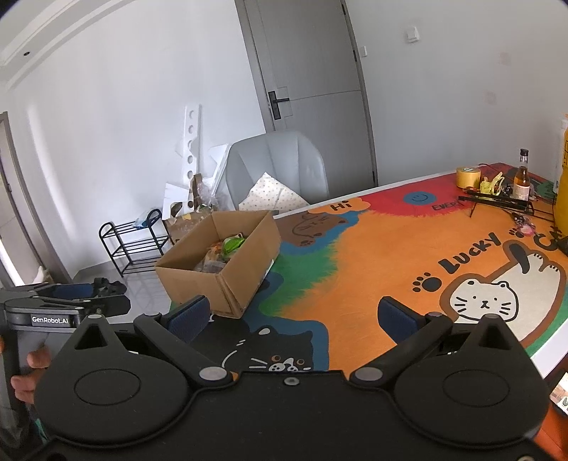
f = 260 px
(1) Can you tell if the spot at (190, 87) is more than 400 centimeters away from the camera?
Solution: No
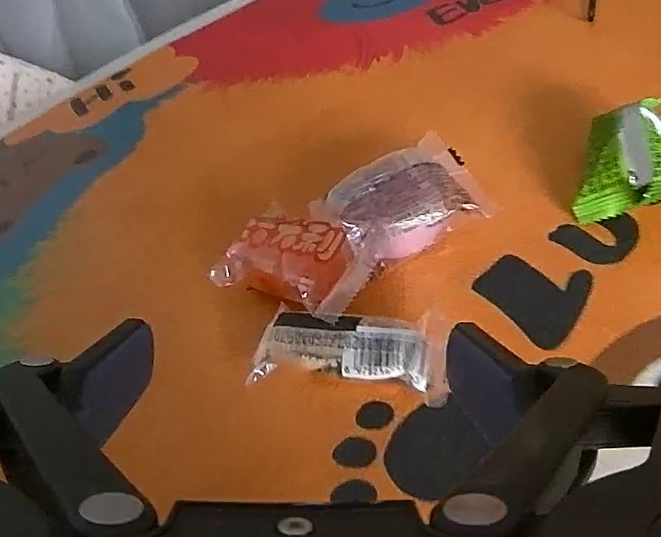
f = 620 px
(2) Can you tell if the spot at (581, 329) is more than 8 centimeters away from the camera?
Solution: Yes
